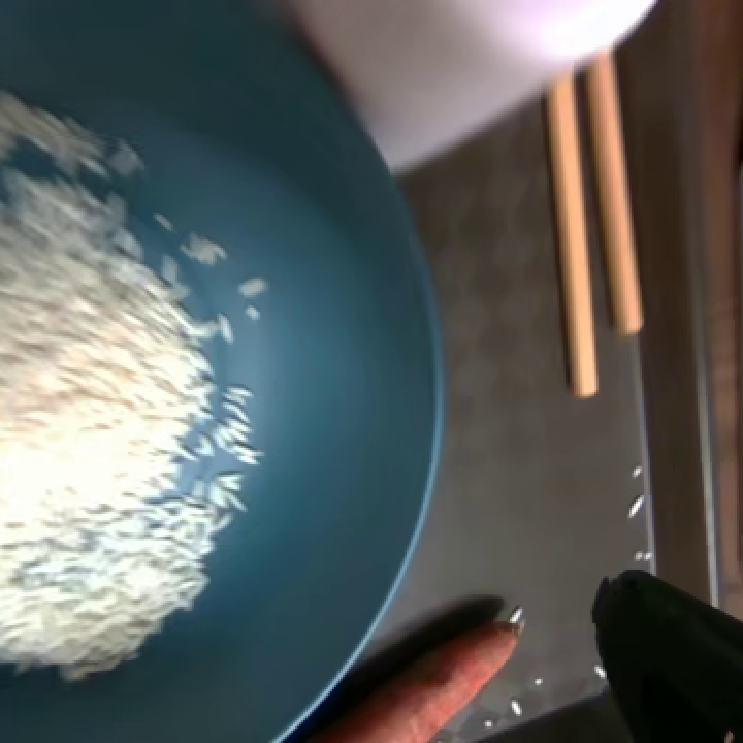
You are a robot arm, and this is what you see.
**To reach the large dark blue bowl at (178, 73), does the carrot at (389, 711) need to go left or right, judging by the image?**
left

**To head to the large dark blue bowl at (178, 73), should the carrot at (389, 711) move down or up in the image?**
up

**Would the gripper's fingertips be past the large dark blue bowl at (178, 73) after a 190 mm push forward?**
yes

